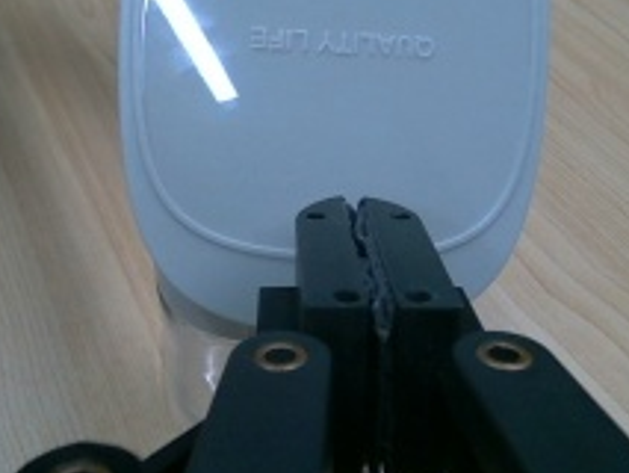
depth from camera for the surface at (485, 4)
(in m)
0.131m
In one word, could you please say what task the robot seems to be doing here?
Grasping
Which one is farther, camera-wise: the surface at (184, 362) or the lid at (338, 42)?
The surface at (184, 362)
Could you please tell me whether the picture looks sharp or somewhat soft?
The picture looks somewhat soft and slightly blurry.
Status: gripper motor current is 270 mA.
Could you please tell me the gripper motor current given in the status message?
The gripper motor current is 270 mA.
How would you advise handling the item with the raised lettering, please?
Grip gently by the edges.
